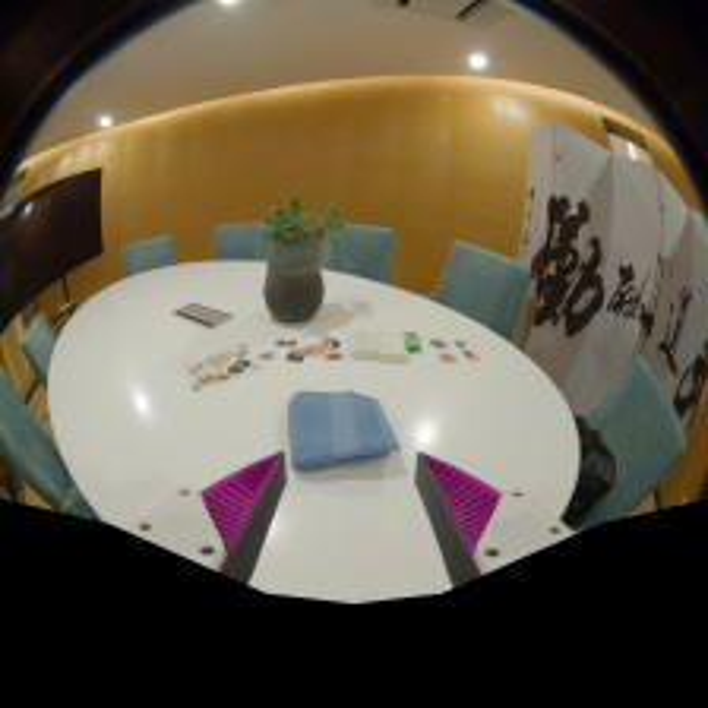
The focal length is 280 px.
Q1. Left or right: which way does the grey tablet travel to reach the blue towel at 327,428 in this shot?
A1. Right.

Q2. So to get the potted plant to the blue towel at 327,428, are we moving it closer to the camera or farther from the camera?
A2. Closer.

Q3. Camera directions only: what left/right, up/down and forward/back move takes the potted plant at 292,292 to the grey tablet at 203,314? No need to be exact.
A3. Left: 38 cm, down: 4 cm, forward: 12 cm.

